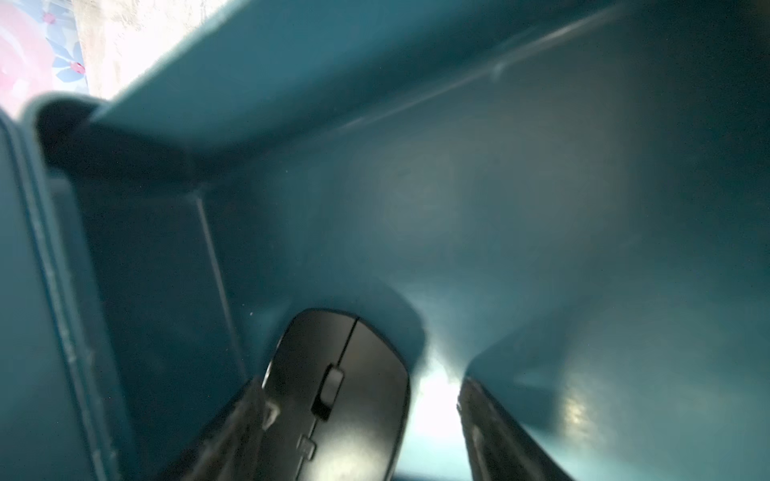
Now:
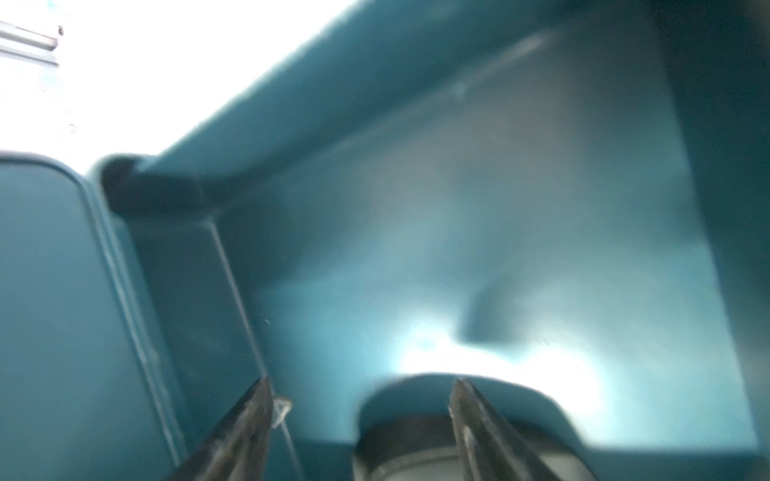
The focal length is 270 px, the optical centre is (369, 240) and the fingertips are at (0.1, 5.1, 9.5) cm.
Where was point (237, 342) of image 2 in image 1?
[215, 334]
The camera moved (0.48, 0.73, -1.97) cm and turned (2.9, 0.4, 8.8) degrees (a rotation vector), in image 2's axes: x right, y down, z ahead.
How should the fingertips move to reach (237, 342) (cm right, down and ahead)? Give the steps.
Match in image 1: (215, 334)
Lens distortion: small
With the camera's turn undone = (215, 334) rotated by (-2.9, -0.4, -8.8) degrees = (227, 373)
Disparity in y = 373 - 342 = 31 px
Pixels from centre = 373 - 240 = 133 px
Depth = (focal length * move down - pixels from centre * move ahead) / disparity = (270 * 0.73 - 133 * (-1.97)) / 31 = (197.1 - (-262.01)) / 31 = 459.11 / 31 = 14.8 cm
Right of the camera ~ -7.2 cm
Down from the camera ~ 5.2 cm
Offset = (right, down, depth) - fingertips = (-7.2, 5.2, 14.8) - (0.1, 5.1, 9.5) = (-7.3, 0.1, 5.3) cm
Between the fingers? no
